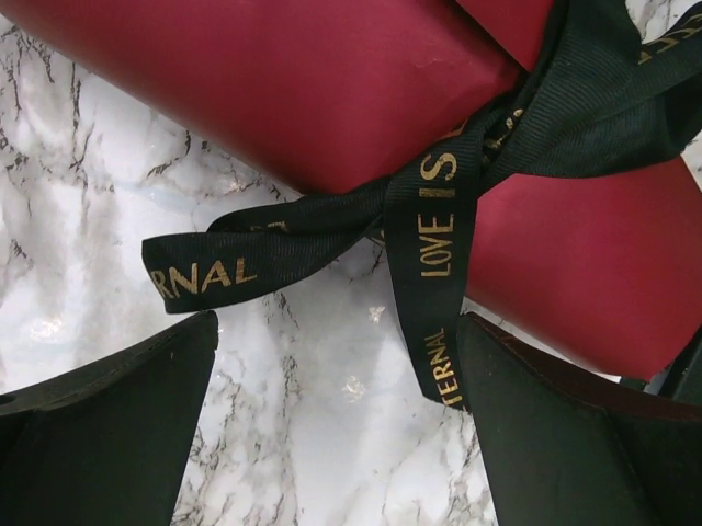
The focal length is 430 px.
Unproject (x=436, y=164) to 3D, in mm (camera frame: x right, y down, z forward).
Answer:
(21, -26, 109)

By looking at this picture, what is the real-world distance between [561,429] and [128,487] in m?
0.090

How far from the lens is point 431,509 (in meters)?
0.228

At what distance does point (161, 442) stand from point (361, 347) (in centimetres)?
10.5

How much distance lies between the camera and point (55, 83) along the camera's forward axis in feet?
0.507

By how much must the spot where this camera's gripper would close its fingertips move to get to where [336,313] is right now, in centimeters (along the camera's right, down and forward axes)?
(-0.2, 0.2, 4.3)

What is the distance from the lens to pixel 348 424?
0.208 metres

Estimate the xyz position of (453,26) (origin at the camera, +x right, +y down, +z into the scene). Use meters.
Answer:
(0.024, -0.059, 0.104)

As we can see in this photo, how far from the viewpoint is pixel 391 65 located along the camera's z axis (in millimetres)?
107

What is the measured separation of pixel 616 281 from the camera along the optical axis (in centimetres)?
14.6

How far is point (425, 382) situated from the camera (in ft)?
0.676

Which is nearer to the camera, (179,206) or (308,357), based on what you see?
(179,206)

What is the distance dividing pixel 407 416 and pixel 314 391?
49mm

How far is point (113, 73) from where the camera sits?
0.373ft

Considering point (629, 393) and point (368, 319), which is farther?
point (368, 319)

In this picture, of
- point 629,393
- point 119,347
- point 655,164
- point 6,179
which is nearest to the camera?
point 629,393

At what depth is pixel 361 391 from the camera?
0.670 ft

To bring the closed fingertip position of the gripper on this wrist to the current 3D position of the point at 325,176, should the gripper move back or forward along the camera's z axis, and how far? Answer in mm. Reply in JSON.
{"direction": "back", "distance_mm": 25}

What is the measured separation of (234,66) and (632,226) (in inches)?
5.16

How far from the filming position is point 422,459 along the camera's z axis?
0.219 meters

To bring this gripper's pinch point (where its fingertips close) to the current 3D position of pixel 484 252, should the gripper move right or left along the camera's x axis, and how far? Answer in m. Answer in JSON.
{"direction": "right", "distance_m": 0.047}

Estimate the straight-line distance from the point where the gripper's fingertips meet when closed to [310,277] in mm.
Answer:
42

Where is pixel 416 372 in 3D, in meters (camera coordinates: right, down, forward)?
(0.030, 0.049, 0.204)

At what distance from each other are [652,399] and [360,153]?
0.087 m

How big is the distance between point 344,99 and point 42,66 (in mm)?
121

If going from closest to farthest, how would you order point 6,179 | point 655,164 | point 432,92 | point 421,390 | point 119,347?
point 432,92
point 655,164
point 6,179
point 119,347
point 421,390

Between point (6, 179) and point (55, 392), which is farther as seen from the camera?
point (6, 179)
